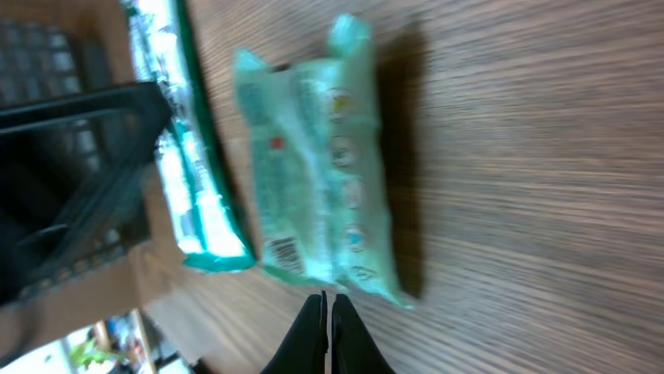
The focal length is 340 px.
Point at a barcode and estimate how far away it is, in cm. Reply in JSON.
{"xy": [282, 247], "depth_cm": 16.5}
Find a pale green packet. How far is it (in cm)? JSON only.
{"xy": [307, 102], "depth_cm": 13.2}
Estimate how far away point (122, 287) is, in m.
0.778
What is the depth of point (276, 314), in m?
0.270
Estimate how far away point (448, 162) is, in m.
0.129
